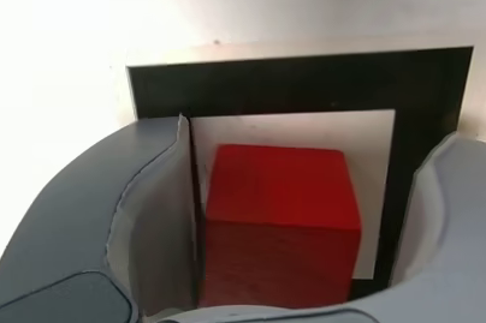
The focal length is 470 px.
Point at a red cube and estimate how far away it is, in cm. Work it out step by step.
Location: (280, 215)
Edges: (208, 224), (360, 232)
Span in the image = sqrt((360 - 208)^2 + (232 - 224)^2) = 152 px
Actual span: about 3.7 cm
Depth = focal length * actual span / span in the image = 470 * 3.7 / 152 = 11.4 cm
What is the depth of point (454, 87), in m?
0.132
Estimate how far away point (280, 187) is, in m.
0.129
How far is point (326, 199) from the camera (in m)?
0.124
